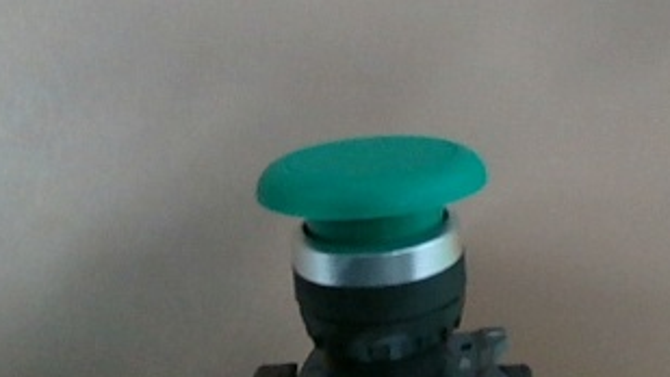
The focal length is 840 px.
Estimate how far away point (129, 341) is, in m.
0.328
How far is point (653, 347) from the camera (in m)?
0.354
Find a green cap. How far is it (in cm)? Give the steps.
Position in the image: (367, 191)
Edge pixels: (259, 199), (478, 188)
Apparent span = √((478 − 259)² + (199 − 188)²) = 219 px
Actual span ≈ 3.7 cm
Depth = focal length × actual span ÷ apparent span = 840 × 3.7 ÷ 219 = 14.2 cm
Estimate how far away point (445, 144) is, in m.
0.157
